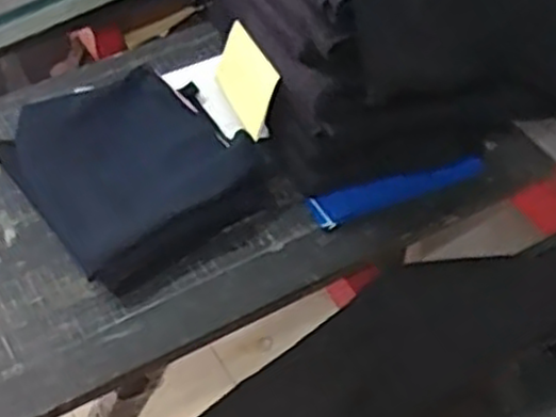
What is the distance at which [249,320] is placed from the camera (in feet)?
2.25

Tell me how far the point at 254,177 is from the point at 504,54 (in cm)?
23.7

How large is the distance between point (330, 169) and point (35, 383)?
0.30 m

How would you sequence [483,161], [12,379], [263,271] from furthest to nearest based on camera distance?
[483,161] → [263,271] → [12,379]

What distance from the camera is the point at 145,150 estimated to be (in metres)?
0.74

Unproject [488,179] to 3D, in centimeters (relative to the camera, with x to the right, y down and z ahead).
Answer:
(20.1, -2.7, 77.0)

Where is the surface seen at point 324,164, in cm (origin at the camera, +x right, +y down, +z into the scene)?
(4.0, -3.7, 68.6)

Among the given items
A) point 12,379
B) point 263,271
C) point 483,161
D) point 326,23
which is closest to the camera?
point 326,23

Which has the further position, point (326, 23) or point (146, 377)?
point (146, 377)

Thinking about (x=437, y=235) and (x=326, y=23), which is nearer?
(x=326, y=23)

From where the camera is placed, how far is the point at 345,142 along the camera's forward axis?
0.66 meters

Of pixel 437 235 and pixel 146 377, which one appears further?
pixel 437 235

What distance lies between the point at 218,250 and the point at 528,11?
12.84 inches

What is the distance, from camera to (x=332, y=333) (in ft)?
2.05

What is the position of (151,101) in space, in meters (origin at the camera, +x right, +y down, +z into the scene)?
(-0.121, -0.102, 0.768)

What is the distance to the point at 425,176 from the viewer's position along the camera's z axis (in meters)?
0.75

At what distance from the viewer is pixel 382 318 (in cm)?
62.9

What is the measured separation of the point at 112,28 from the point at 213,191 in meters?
0.41

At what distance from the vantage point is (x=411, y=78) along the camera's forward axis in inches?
23.31

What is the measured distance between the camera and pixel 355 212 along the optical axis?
2.418ft

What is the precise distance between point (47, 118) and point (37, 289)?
0.545ft

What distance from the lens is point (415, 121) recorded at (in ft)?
2.16

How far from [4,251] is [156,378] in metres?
0.20
